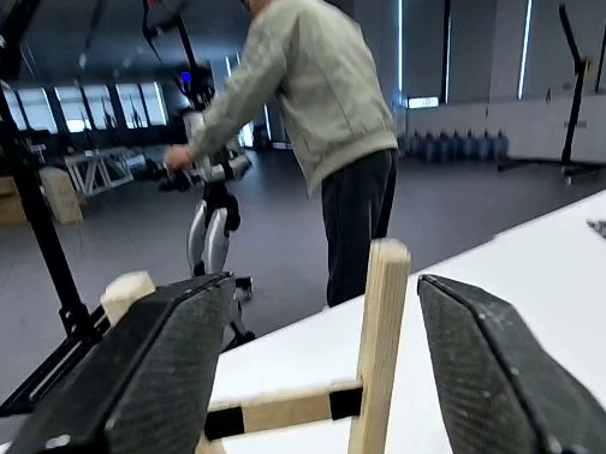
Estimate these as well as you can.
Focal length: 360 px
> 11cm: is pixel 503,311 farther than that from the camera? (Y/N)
N
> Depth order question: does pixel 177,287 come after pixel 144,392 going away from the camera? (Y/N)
Y
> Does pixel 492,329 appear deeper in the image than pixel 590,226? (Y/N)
N
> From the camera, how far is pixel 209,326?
Around 8.7cm.
